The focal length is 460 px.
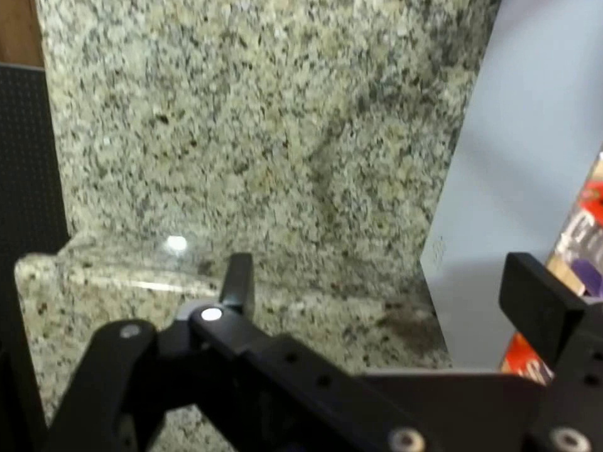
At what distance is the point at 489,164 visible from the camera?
0.41 metres

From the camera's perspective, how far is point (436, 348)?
1.669 feet

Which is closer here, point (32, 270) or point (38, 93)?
point (32, 270)

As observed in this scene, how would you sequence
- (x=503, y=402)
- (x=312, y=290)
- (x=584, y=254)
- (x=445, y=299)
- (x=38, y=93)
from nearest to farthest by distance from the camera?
(x=503, y=402) → (x=584, y=254) → (x=445, y=299) → (x=312, y=290) → (x=38, y=93)

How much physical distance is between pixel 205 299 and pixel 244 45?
27.0cm

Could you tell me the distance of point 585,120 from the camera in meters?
0.27

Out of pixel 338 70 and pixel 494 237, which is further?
pixel 338 70

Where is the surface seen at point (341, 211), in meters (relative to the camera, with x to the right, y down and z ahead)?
(0.049, -0.018, 0.562)

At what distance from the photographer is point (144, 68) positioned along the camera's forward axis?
490 mm

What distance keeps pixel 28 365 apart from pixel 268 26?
1.93 meters

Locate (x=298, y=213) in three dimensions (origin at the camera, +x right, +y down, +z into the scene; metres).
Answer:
(-0.004, -0.015, 0.566)

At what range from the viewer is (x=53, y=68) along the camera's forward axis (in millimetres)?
494

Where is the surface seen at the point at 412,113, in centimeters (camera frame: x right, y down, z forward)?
(12.0, -12.2, 50.3)

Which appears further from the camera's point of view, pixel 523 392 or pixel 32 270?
pixel 32 270

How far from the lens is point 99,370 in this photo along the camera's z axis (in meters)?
0.09

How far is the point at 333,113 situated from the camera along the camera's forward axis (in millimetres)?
507

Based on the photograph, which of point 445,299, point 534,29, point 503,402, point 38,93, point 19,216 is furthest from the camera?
point 19,216

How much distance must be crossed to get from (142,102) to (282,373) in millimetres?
484

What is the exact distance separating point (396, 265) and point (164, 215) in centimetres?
30.1

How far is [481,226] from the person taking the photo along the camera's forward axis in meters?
0.40

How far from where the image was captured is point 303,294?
504mm

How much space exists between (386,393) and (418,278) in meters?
0.50

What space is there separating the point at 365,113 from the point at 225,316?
42.6cm
